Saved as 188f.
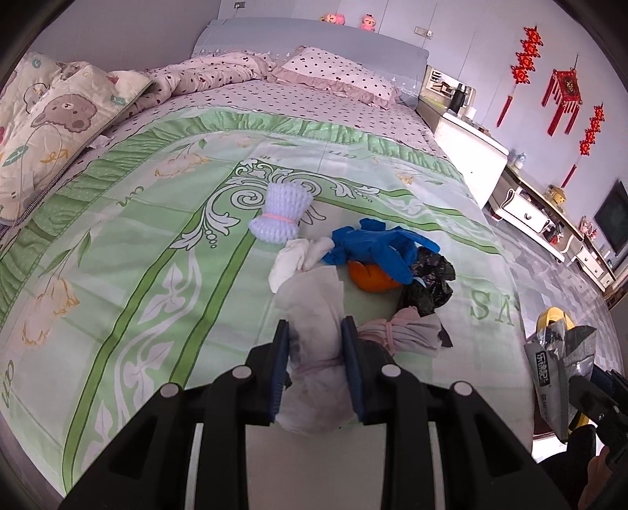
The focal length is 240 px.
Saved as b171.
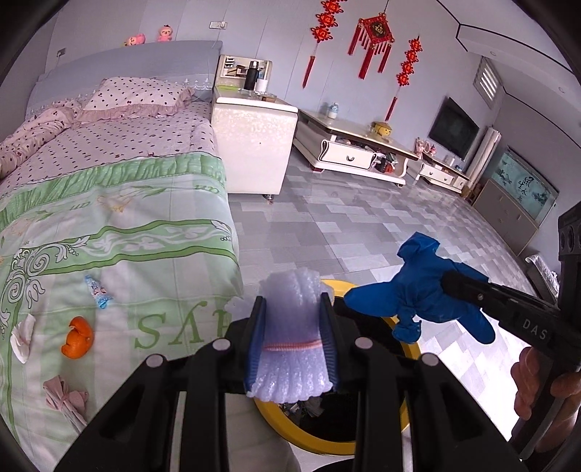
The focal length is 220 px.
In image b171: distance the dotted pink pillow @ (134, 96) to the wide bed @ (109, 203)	117.7 cm
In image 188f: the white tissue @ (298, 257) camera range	22.8 cm
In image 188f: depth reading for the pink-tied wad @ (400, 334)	18.7 cm
